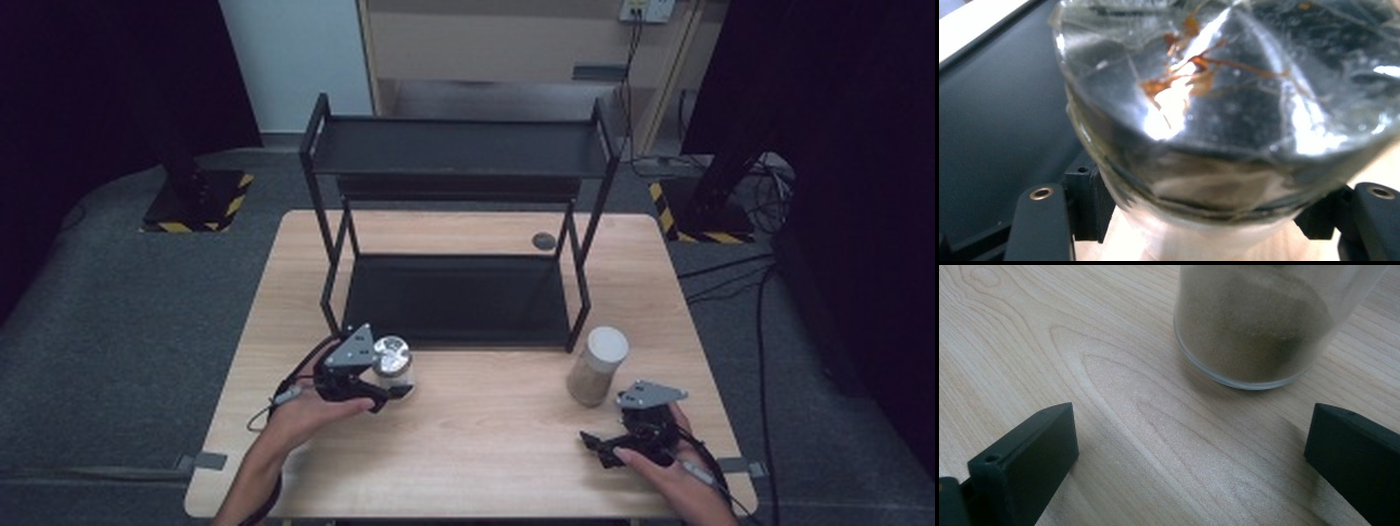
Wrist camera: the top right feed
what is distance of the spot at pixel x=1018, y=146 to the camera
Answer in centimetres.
18.4 centimetres
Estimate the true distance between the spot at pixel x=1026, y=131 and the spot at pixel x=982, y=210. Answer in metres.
0.064 metres
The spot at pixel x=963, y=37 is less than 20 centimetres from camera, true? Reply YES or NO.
NO
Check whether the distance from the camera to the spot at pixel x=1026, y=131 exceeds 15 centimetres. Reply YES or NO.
YES
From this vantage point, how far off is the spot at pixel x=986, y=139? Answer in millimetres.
188 millimetres
